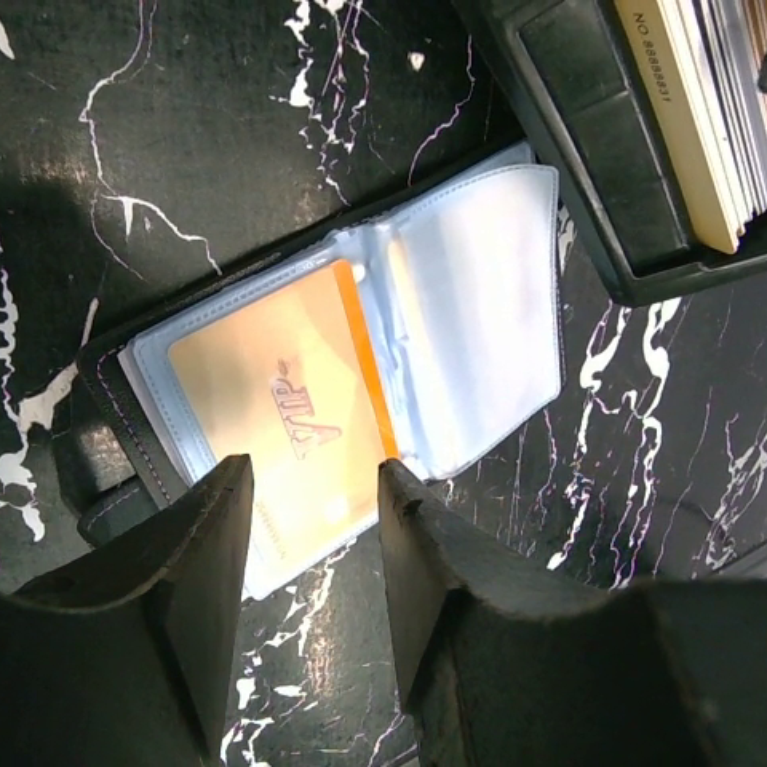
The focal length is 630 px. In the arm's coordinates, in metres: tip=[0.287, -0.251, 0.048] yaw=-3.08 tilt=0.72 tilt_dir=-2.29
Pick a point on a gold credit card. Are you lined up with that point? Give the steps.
Gold credit card: pixel (280, 384)
Where the gripper would land if lowered vertically: (262, 429)
Gap right in the image ≈ 0.006 m
Gap up in the image ≈ 0.012 m
Image right, in the arm's axes = (cos(yaw), sin(yaw)) = (cos(-3.08), sin(-3.08)) = (-0.998, -0.062)
Image up, in the arm's axes = (-sin(yaw), cos(yaw)) = (0.062, -0.998)
Move = gap right × image right + gap up × image up = 0.006 × (-0.998, -0.062) + 0.012 × (0.062, -0.998) = (-0.005, -0.012) m
New position = tip + move = (0.287, -0.251) + (-0.005, -0.012) = (0.282, -0.263) m
Distance to move = √((-0.005)² + (-0.012)²) = 0.013 m
Lined up (within 0.02 m)? 0.013 < 0.02, so yes
